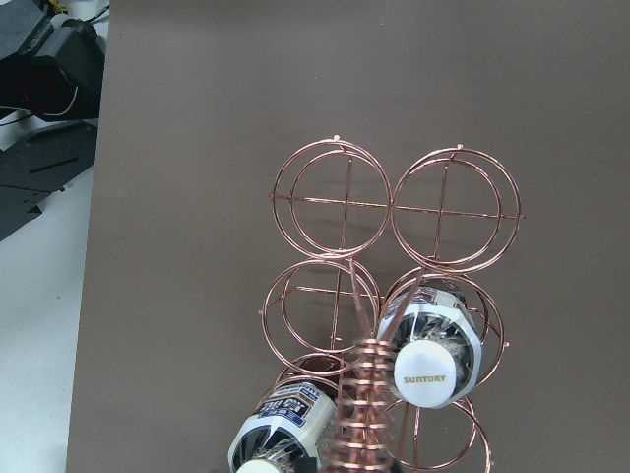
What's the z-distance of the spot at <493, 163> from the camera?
I'd say 46.1 cm.
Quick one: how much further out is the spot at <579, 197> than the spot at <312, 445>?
Close to 15.0 cm.
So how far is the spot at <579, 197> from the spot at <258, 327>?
It comes to 35.1 cm.
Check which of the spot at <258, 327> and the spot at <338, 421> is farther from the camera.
I think the spot at <258, 327>.
